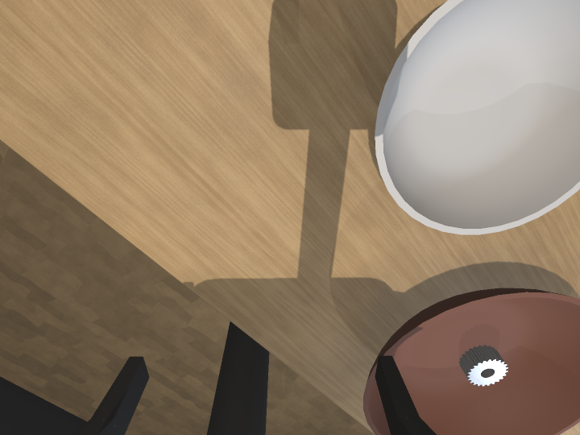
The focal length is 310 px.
<question>How far from the camera would you say the gear near <482, 366> is? Use millimeters.</question>
<answer>194 mm</answer>
<question>Quick sanity check: point <481, 422> more than 500 mm out from the camera?</question>
<answer>No</answer>
<question>What's the depth of the bowl near <484, 115> in this frame? Use millimeters.</question>
<answer>139 mm</answer>
<question>I'm trying to figure out how much farther back point <520, 351> is than point <304, 105>. Any idea? Use millimeters.</question>
<answer>64 mm</answer>
<question>How far back from the lens is point <303, 192>? Use millimeters.</question>
<answer>157 mm</answer>
<question>Say the depth of point <318, 388>. Use millimeters.</question>
<answer>223 mm</answer>
